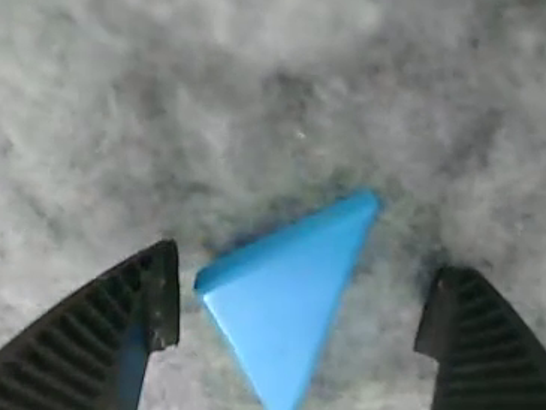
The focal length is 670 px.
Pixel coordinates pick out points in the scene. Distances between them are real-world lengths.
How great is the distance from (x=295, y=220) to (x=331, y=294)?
1.4 cm

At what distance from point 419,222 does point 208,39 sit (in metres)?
0.046

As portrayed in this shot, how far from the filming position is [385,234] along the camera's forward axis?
0.117m

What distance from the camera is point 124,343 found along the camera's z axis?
3.95 inches

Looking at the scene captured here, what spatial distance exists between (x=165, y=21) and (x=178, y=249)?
0.040 metres

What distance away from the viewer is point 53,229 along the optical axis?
0.121m

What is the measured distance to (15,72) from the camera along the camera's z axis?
10.9 cm

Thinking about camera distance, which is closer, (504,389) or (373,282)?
(504,389)

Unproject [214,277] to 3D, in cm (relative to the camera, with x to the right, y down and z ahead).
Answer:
(-1.0, 1.2, 11.5)

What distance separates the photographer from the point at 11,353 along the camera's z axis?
9.3 centimetres

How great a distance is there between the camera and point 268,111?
11.0 cm

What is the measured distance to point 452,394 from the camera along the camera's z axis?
3.68 inches

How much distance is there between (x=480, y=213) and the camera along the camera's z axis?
0.114m

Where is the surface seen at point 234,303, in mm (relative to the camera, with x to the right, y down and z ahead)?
(-7, 16, 115)

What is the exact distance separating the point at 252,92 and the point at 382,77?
2.1cm

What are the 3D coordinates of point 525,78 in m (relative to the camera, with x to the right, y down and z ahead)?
(0.039, -0.019, 0.105)

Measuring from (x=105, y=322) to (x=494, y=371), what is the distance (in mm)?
56

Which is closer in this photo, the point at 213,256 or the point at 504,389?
the point at 504,389

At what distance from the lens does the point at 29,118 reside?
0.112m

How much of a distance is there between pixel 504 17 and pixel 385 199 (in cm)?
3.4
